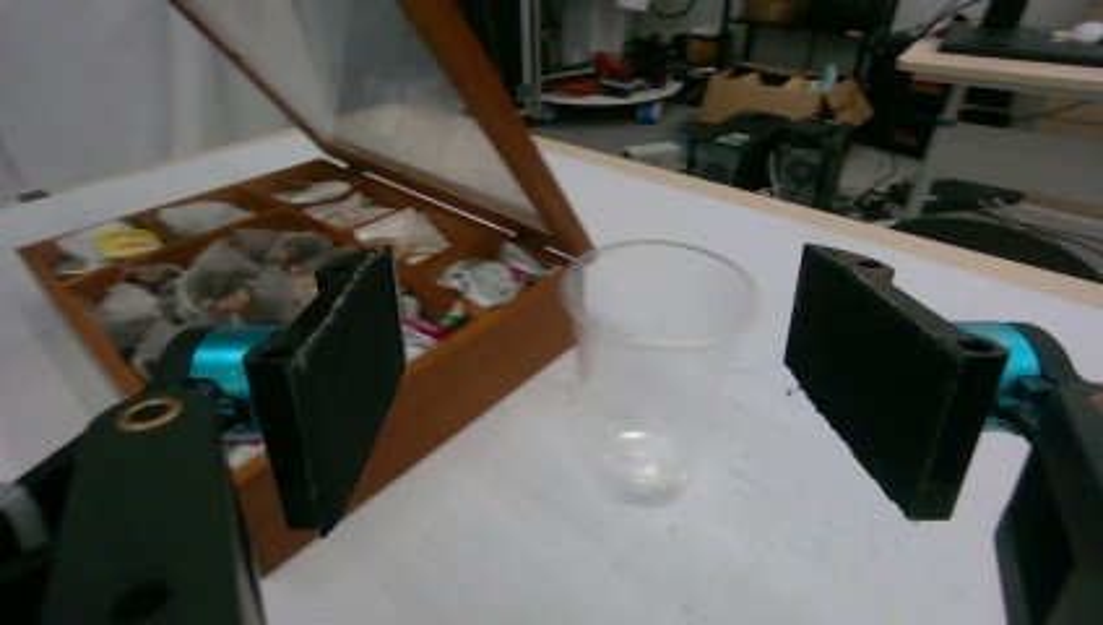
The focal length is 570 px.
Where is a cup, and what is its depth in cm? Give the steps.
Position in the image: (656, 295)
Opposite edges: (658, 240), (658, 501)
Span in the image = 501 - 240 = 261 px
Real span ≈ 10.7 cm
Depth = focal length × real span / span in the image = 570 × 10.7 / 261 = 23.4 cm
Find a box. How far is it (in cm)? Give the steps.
Position in the image: (760, 89)
Opposite edges: (706, 94), (865, 97)
Span in the image = √((865 - 706)² + (97 - 94)²) = 159 px
Real span ≈ 66.9 cm
Depth = focal length × real span / span in the image = 570 × 66.9 / 159 = 239.8 cm
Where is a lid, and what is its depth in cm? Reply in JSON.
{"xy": [373, 69], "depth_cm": 28.4}
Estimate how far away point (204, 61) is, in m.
1.598
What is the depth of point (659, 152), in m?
2.122
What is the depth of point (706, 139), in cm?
163.8
